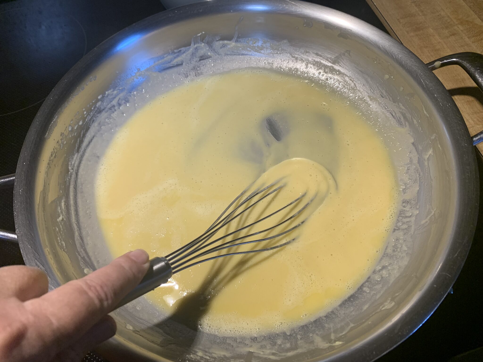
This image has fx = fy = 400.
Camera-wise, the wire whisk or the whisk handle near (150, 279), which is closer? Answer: The whisk handle.
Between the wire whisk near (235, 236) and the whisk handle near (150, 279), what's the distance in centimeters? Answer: 10.8 cm.
